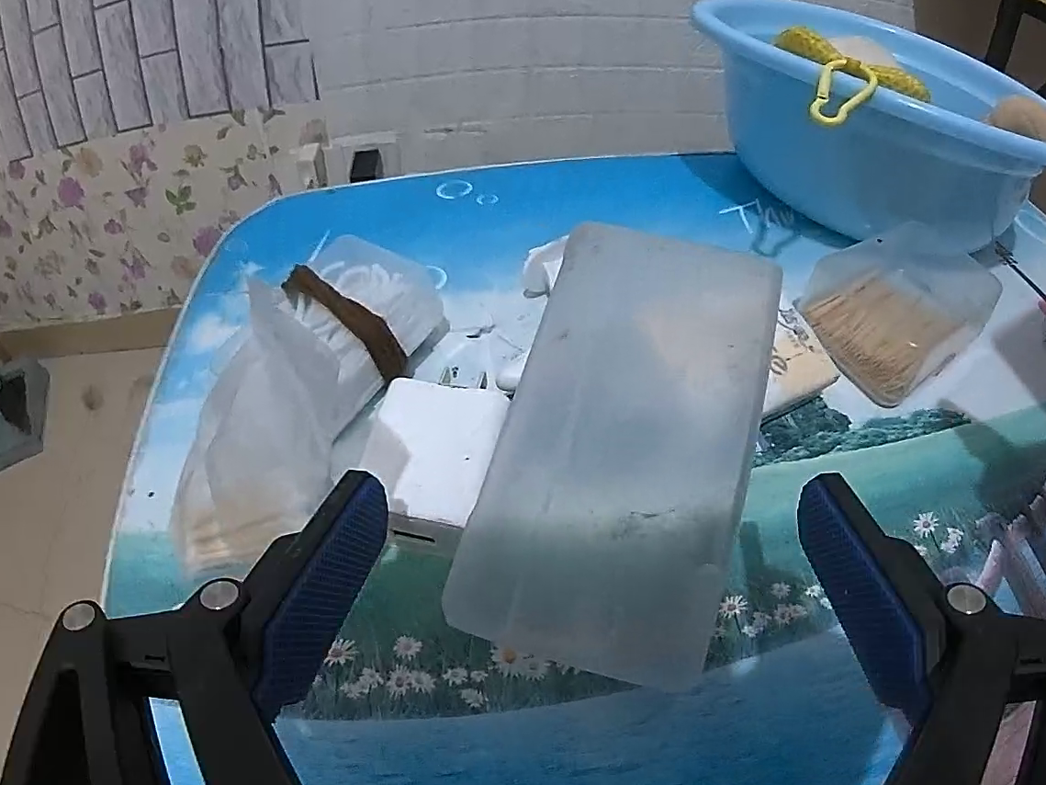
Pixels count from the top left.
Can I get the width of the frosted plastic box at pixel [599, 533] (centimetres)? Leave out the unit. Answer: 5.5
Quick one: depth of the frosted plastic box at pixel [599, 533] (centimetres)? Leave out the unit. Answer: 11.1
